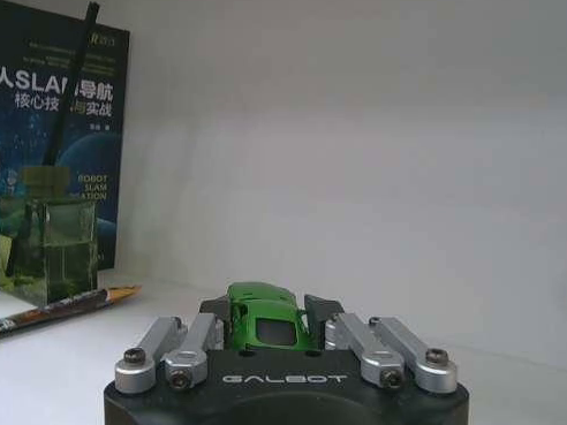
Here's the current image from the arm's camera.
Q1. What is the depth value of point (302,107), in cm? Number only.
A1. 36.6

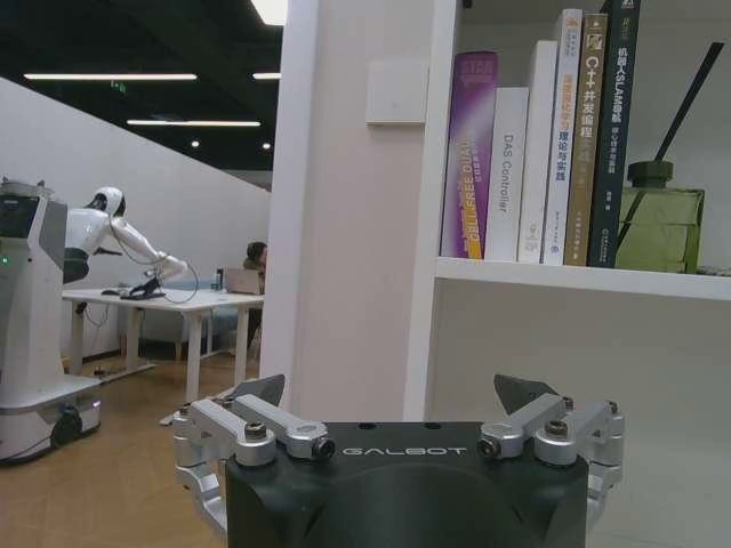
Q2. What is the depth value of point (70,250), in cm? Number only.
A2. 236.9

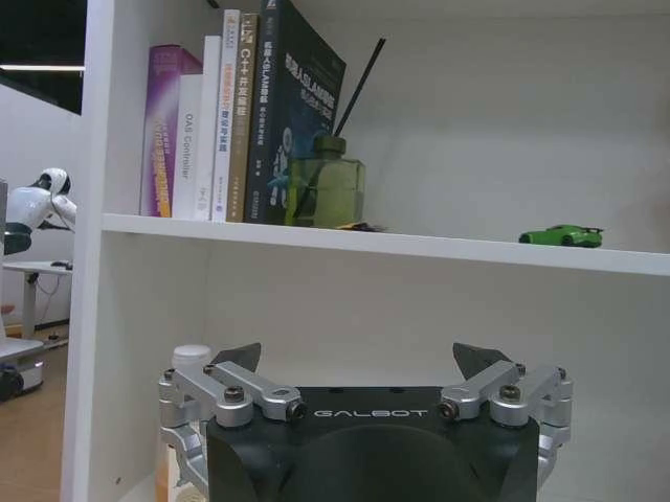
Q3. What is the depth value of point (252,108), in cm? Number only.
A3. 45.4

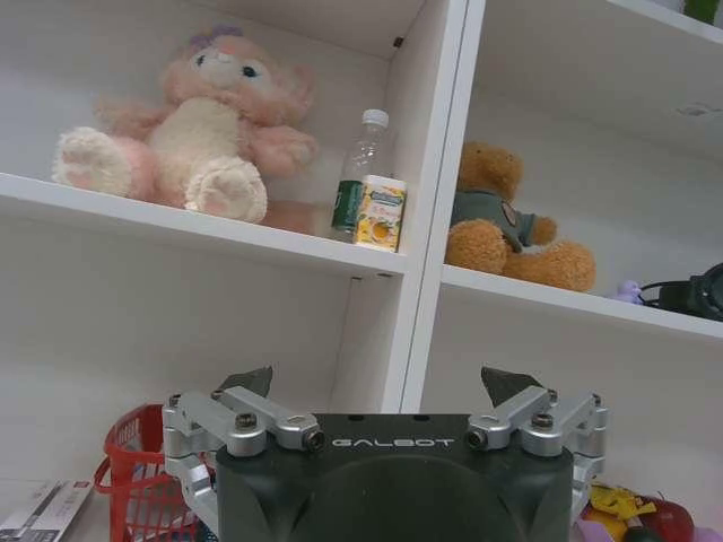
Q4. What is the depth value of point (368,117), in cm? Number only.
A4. 53.0

